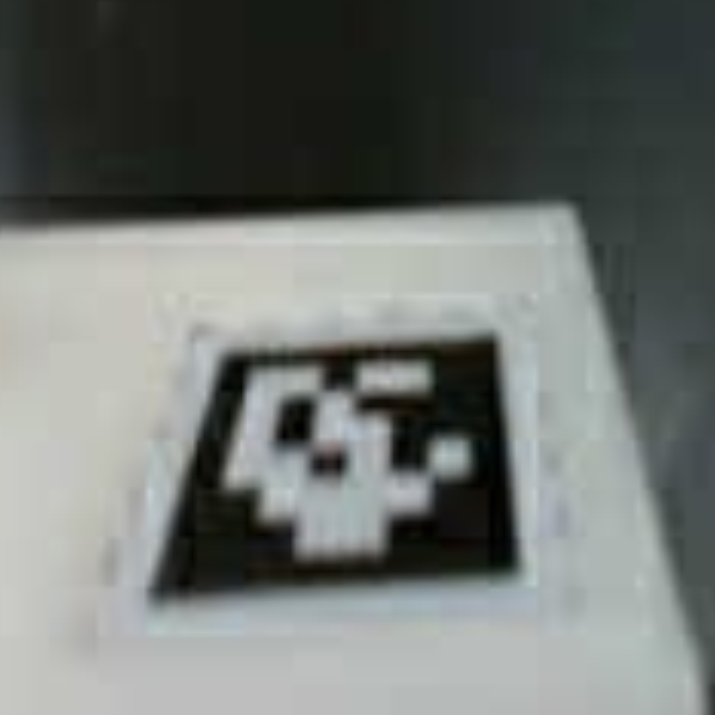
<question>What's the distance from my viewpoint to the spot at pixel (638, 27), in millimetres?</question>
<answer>124</answer>
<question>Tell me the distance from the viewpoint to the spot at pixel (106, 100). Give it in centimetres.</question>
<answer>13.5</answer>
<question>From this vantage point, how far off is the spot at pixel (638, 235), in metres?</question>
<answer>0.131</answer>
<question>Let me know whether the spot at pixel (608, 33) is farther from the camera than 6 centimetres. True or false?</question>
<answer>true</answer>
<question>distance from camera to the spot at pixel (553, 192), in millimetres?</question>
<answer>130</answer>
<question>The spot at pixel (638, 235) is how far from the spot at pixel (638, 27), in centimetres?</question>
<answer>1.7</answer>
